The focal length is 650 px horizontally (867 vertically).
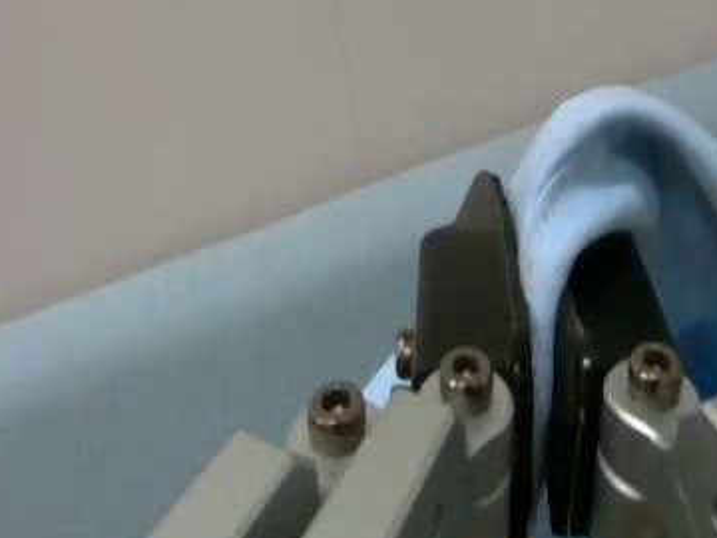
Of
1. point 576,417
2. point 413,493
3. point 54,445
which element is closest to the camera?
point 413,493

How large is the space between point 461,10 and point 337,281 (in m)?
0.26

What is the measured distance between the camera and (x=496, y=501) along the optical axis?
0.302ft

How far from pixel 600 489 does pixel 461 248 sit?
0.04 m

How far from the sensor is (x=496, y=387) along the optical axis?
0.09 m

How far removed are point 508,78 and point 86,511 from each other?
549mm

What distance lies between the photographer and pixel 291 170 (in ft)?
2.38

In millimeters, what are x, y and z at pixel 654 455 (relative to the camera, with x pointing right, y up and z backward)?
(40, -19, -83)

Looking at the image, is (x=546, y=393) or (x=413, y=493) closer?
(x=413, y=493)

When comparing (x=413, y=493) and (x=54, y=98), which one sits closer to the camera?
(x=413, y=493)

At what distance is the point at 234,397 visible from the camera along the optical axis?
657 millimetres

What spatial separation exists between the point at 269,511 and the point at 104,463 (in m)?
0.64

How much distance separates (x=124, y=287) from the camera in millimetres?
692

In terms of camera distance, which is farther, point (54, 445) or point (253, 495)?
point (54, 445)

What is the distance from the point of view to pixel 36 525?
66.6 cm

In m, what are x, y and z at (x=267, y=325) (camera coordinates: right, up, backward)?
(-0.084, -0.040, -0.646)

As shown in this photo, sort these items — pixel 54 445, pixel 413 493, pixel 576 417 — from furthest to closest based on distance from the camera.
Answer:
1. pixel 54 445
2. pixel 576 417
3. pixel 413 493

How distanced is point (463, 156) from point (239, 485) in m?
0.64

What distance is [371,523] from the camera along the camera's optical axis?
0.07 metres

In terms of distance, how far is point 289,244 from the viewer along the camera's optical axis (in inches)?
26.46

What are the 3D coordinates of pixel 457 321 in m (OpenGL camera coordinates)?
(0.016, -0.006, -0.102)

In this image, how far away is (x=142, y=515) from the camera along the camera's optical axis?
0.67 meters
